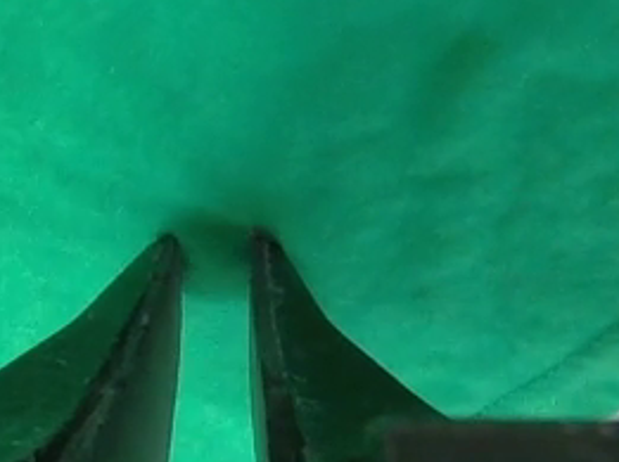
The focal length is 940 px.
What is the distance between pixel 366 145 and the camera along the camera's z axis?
13.6cm

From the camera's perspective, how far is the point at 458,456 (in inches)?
1.37

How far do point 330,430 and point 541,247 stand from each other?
85 mm

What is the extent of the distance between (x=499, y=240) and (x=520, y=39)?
4.0 centimetres

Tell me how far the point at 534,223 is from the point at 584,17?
3.9 centimetres

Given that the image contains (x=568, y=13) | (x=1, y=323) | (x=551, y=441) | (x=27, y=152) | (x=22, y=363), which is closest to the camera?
(x=551, y=441)

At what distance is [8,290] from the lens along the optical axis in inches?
6.37

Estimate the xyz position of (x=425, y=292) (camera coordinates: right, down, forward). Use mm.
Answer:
(20, 10, 162)

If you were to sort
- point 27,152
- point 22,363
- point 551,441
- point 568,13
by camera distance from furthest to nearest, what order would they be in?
point 27,152 > point 568,13 > point 22,363 > point 551,441

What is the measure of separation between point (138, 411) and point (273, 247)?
1.74 inches

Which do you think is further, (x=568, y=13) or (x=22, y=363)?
(x=568, y=13)

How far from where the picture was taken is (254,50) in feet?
0.408

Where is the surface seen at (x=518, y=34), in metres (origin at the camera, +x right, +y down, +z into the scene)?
(0.027, -0.026, 0.121)

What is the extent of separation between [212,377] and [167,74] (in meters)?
0.073

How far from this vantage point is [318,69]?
12.6cm

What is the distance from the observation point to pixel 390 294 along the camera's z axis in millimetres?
163

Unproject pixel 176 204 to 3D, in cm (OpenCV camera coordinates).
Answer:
(-2.1, -0.4, 14.6)

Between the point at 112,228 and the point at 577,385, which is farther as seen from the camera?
the point at 577,385

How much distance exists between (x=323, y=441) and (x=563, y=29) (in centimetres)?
7.0

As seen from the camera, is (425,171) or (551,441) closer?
(551,441)

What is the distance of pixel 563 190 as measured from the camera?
0.143m

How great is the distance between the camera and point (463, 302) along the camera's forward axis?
165mm

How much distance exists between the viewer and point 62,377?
8.9cm
